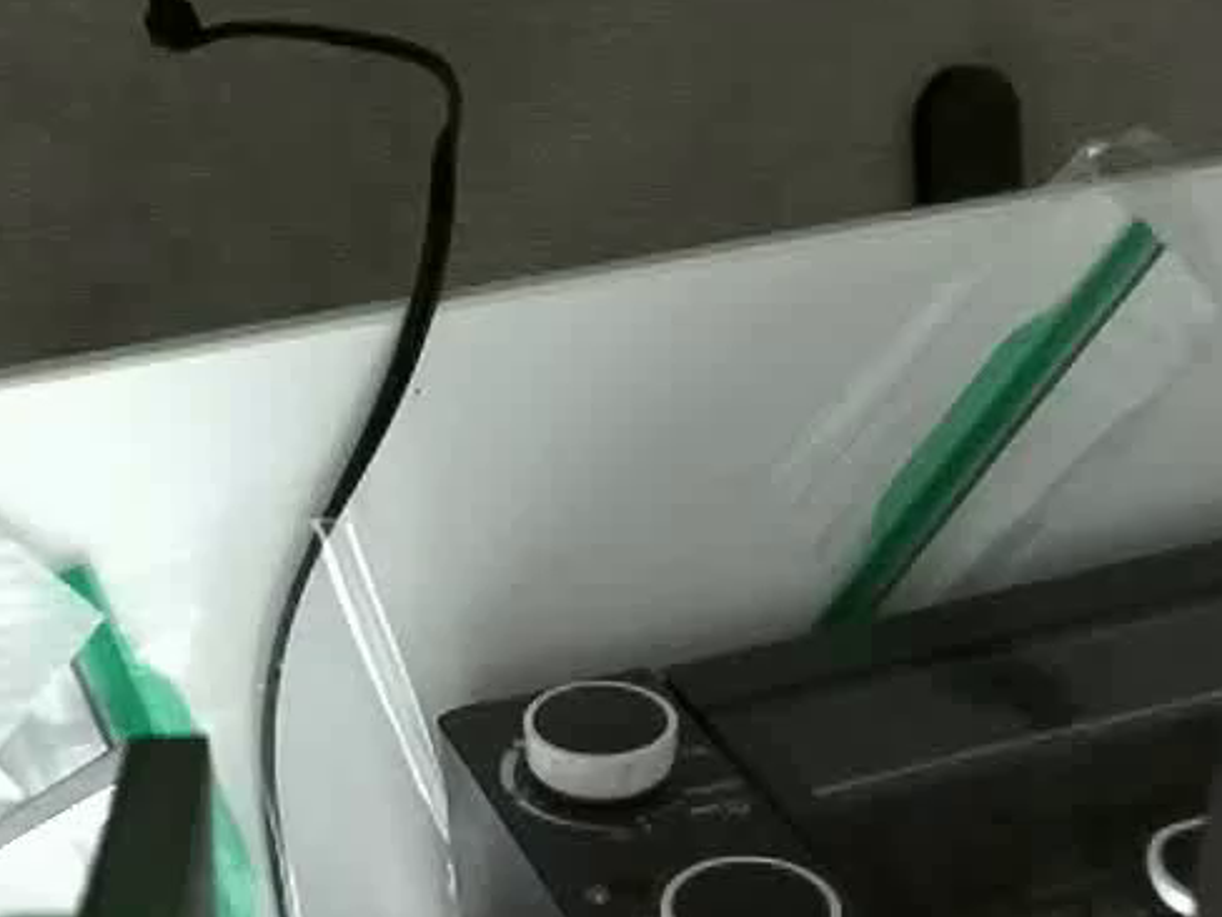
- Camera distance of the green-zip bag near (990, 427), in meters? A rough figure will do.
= 0.60
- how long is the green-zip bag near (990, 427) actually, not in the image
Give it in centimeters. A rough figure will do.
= 14
